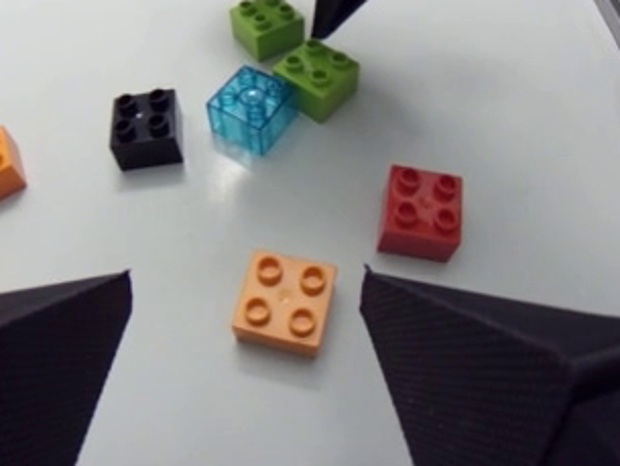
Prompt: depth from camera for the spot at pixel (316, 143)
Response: 0.215 meters

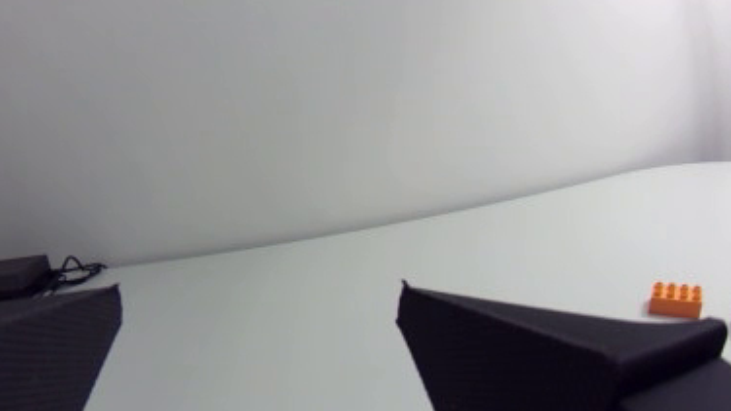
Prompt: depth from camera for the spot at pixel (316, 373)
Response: 0.400 meters

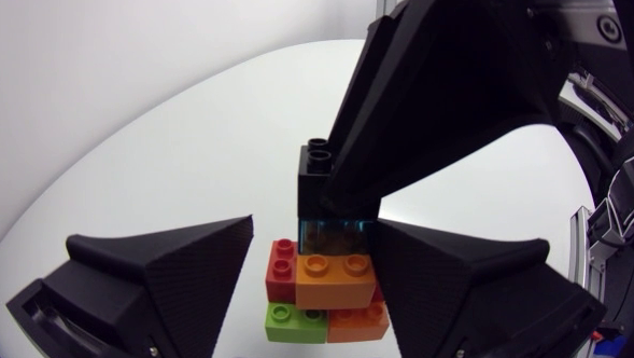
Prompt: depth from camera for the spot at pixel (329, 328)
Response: 0.104 meters

